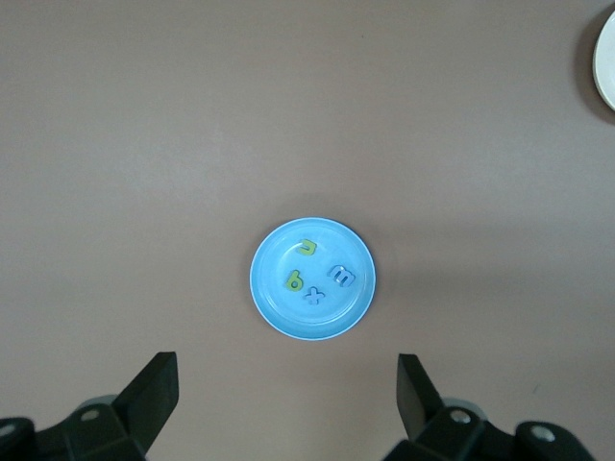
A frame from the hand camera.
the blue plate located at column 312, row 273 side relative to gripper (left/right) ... right
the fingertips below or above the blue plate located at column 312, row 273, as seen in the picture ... below
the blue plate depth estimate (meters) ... 0.610
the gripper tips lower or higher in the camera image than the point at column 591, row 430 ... higher
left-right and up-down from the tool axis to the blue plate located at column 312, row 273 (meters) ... right 0.013, then down 0.040
